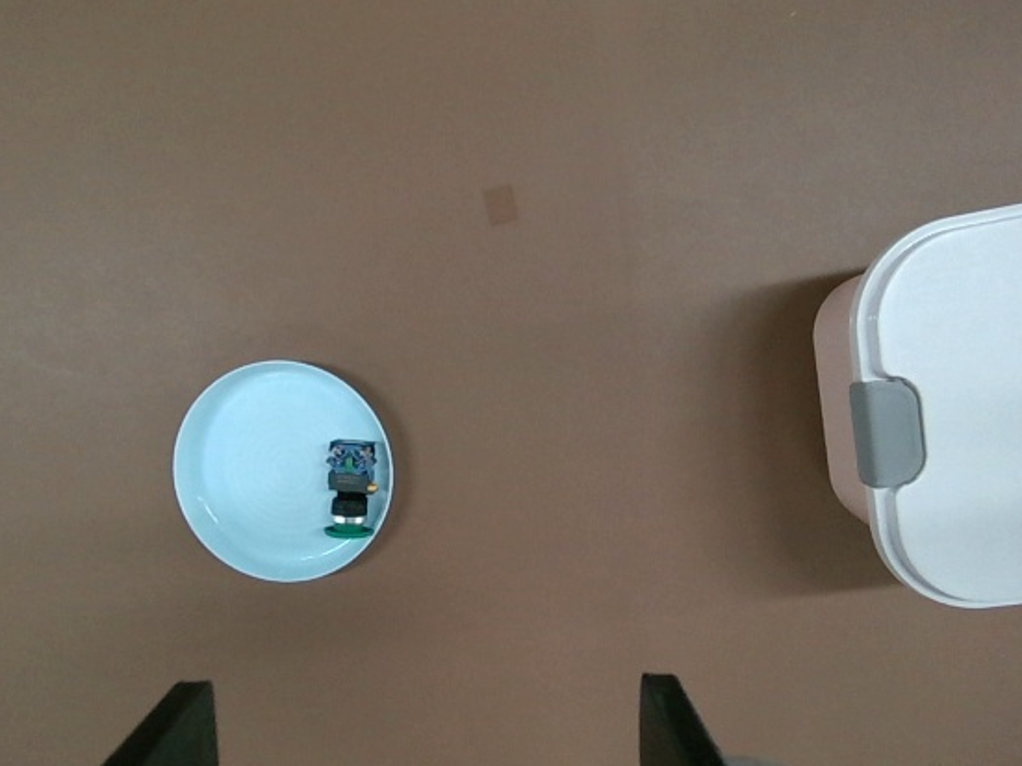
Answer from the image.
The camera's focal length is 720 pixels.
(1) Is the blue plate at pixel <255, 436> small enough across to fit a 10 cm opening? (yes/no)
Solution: no
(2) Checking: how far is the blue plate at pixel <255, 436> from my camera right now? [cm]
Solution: 60.8 cm
